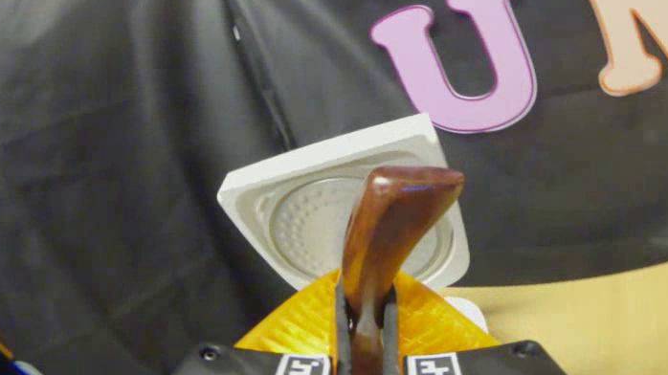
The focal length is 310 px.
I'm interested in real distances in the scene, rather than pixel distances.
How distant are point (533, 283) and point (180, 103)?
0.893 metres

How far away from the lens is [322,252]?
0.997 ft

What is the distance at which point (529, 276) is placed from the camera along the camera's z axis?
0.577m

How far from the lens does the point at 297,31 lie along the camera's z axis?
61.3 centimetres

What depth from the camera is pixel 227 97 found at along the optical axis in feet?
2.041

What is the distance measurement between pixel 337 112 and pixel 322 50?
0.534ft

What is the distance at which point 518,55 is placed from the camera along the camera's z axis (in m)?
0.385

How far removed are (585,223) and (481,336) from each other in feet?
1.845

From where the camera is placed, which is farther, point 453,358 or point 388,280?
point 388,280

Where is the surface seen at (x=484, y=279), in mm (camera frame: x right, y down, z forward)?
(351, 267, 652)

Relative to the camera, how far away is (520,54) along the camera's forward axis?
1.250ft

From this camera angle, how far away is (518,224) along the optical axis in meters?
0.538

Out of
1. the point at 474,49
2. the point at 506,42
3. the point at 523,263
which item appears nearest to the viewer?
the point at 506,42

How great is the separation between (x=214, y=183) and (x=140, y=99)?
24.5cm

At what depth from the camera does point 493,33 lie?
0.389 meters

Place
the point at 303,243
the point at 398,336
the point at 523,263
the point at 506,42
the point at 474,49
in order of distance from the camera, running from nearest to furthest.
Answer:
the point at 398,336 → the point at 303,243 → the point at 506,42 → the point at 474,49 → the point at 523,263

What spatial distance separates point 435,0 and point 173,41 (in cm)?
55.1

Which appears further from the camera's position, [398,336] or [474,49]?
[474,49]

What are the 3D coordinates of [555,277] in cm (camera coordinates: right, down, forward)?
(48.2, 25.6, 53.7)

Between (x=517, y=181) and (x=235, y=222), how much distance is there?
1.587 feet

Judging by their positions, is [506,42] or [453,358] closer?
[453,358]

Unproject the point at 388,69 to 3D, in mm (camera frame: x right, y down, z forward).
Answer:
(104, -263, 560)

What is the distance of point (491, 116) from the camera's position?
1.548ft
